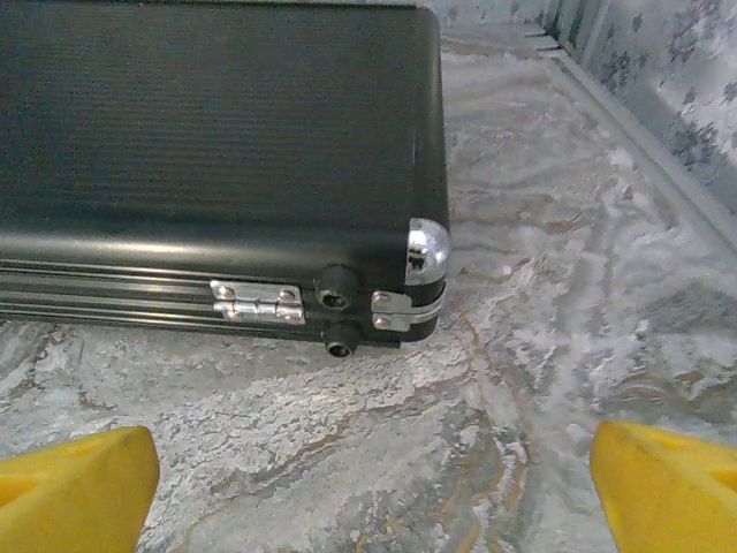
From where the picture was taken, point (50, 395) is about 0.18 m away.
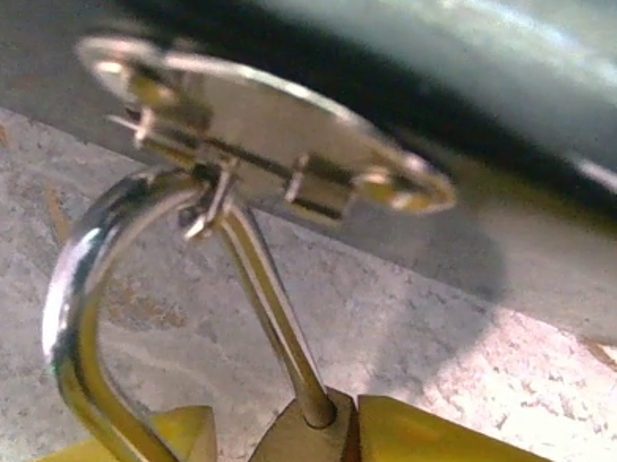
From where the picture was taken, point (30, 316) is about 0.10 m away.
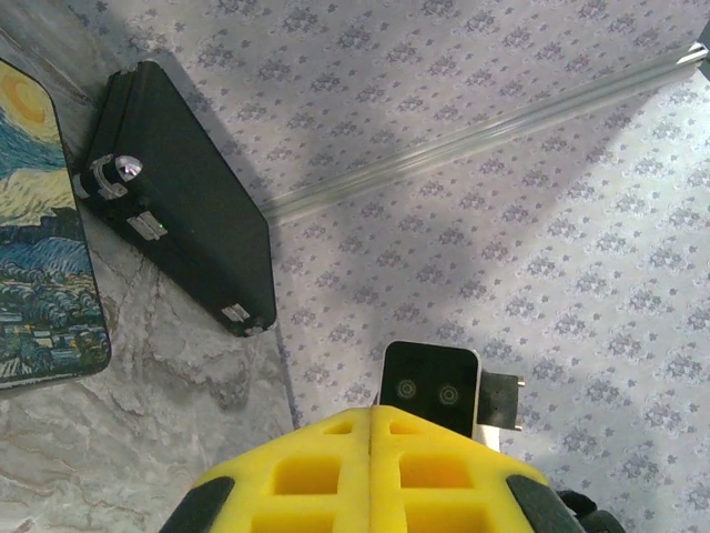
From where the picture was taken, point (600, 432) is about 0.68 m away.
